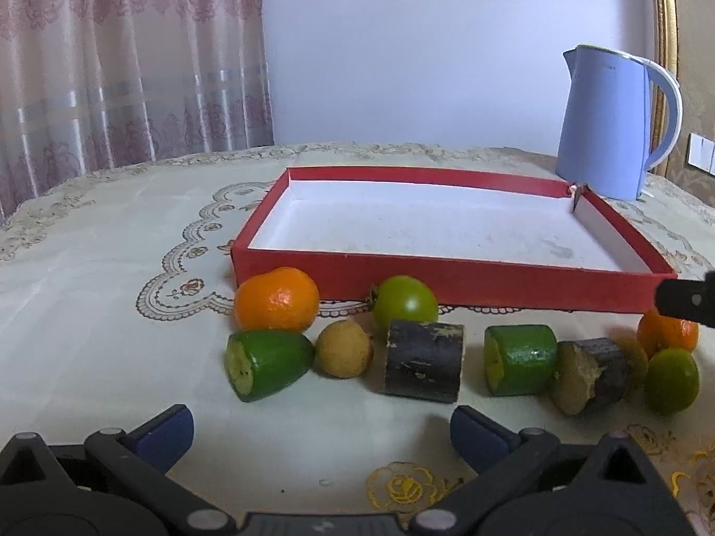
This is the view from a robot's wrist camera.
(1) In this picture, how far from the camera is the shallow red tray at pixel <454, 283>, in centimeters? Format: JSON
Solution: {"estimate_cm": 21.4}
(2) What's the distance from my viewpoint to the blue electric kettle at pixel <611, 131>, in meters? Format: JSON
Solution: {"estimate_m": 0.398}
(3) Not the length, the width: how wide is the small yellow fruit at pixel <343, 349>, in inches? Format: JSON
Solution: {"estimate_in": 1.0}
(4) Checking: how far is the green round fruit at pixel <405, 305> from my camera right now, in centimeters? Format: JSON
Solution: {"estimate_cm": 18.7}
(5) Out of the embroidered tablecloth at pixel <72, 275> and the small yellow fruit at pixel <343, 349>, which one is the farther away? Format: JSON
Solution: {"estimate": "embroidered tablecloth"}
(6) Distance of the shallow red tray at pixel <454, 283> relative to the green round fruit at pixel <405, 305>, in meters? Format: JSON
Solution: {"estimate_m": 0.046}
